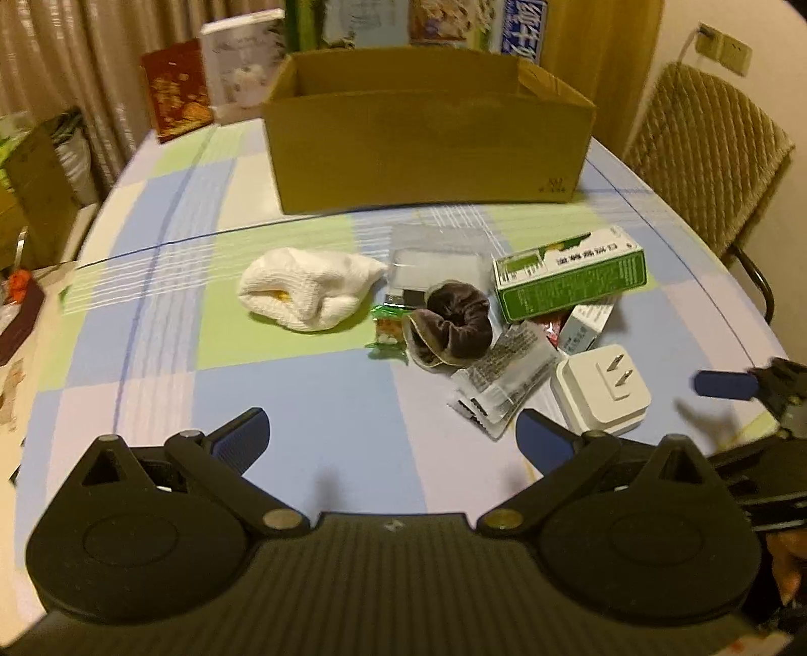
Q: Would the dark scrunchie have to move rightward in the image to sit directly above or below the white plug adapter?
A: yes
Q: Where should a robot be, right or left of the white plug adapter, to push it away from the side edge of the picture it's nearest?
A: right
